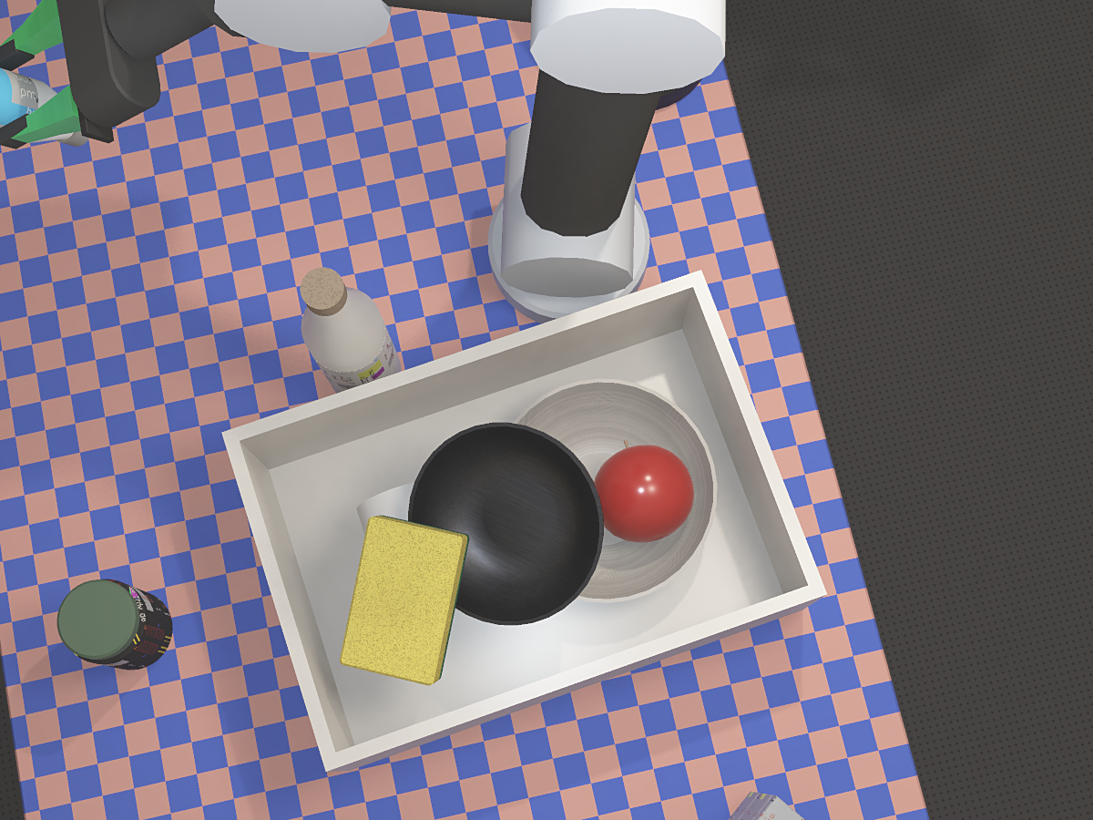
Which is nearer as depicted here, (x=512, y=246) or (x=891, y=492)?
(x=512, y=246)

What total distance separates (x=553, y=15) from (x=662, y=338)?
530 millimetres

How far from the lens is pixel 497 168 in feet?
4.345

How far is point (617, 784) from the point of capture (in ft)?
3.971

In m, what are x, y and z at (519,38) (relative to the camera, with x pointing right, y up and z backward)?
(-0.023, 0.323, -1.351)

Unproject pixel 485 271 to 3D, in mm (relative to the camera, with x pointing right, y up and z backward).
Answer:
(-52, 116, -1304)

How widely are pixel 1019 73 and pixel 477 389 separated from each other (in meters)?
1.125

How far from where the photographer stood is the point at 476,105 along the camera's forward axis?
133.7cm

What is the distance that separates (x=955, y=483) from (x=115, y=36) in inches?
50.19

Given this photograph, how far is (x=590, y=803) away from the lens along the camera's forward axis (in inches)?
47.53

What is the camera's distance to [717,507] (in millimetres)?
1254

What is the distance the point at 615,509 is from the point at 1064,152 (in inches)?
43.93

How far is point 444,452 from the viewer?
3.744 feet

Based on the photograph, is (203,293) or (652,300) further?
(203,293)

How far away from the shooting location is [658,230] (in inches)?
51.58

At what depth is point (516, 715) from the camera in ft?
4.012

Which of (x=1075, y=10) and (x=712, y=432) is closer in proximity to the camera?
(x=712, y=432)
